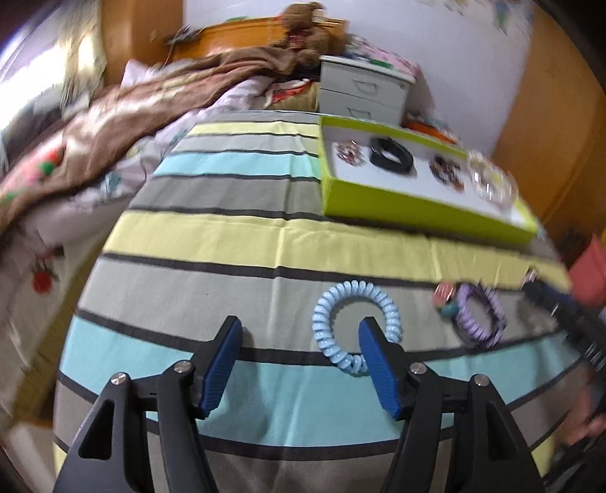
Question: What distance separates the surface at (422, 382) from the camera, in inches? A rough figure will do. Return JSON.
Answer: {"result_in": 3}

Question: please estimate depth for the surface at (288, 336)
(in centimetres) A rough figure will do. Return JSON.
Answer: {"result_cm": 12}

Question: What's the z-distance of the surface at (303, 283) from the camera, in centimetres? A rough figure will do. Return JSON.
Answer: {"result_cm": 14}

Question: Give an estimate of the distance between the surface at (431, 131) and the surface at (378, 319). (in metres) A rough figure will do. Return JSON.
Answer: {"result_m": 1.25}

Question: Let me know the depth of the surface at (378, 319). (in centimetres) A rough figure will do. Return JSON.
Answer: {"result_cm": 13}

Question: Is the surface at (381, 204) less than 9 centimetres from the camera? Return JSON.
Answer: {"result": false}

